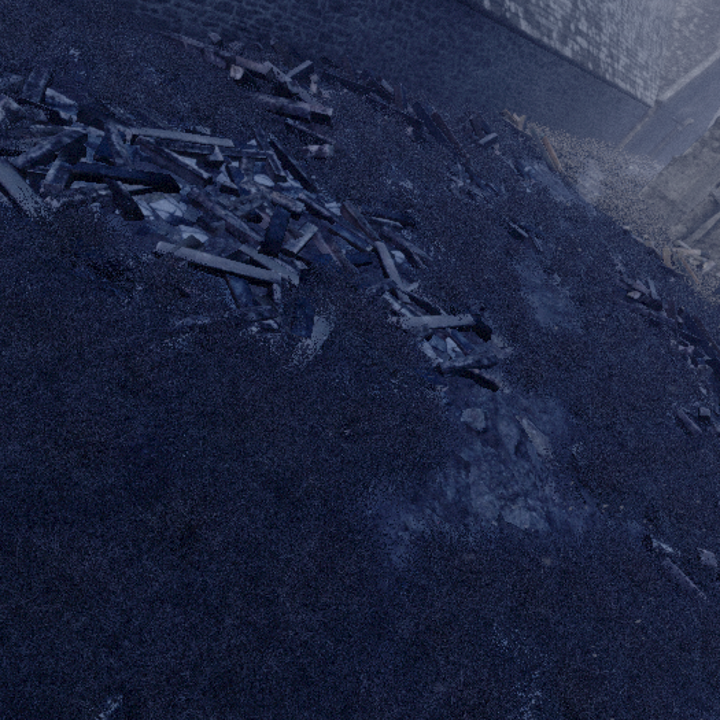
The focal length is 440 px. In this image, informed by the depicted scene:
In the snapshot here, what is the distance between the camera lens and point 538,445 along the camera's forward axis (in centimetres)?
565

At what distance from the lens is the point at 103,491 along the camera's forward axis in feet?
10.4

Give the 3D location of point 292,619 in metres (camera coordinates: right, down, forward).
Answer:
(-0.46, 1.82, 3.16)

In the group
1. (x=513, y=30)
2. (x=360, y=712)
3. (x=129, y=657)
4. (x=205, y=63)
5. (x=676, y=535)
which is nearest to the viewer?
(x=129, y=657)

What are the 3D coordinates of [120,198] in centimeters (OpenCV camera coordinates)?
(-269, -183, 513)

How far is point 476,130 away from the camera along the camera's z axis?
12.8 metres

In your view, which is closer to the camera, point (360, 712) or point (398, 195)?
point (360, 712)

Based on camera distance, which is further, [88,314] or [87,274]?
[87,274]

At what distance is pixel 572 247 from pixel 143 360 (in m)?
9.58

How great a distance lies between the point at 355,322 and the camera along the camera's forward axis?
540cm

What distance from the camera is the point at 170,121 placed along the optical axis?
6.51m

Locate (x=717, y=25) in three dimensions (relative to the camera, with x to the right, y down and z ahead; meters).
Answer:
(20.82, -19.44, 23.75)

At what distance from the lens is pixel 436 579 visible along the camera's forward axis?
3.66m

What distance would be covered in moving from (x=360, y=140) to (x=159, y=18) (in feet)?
13.5

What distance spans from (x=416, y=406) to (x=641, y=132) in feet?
94.6

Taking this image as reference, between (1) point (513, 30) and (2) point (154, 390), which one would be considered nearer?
(2) point (154, 390)

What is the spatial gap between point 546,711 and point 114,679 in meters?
3.27

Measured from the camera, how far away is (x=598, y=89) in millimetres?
18766

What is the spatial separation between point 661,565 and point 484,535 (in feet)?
7.75

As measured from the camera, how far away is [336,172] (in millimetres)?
7719

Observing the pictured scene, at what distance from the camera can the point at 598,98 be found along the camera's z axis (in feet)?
63.4

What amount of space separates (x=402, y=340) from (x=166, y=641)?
362 centimetres

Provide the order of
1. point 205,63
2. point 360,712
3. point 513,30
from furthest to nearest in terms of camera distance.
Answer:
point 513,30, point 205,63, point 360,712
